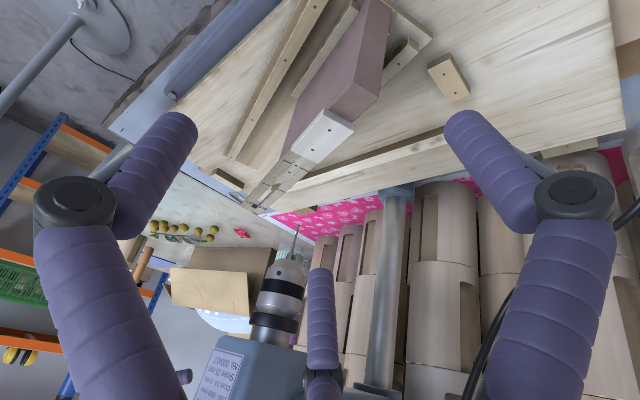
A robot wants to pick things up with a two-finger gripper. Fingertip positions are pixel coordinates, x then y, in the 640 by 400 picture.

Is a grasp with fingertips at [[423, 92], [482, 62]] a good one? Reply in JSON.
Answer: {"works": true}

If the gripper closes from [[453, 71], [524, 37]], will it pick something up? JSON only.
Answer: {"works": false, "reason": "finger_hits_object"}

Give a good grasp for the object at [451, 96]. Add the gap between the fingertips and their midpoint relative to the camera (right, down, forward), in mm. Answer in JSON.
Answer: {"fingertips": [[421, 89], [481, 62]], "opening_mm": 37, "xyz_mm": [81, -77, 194]}

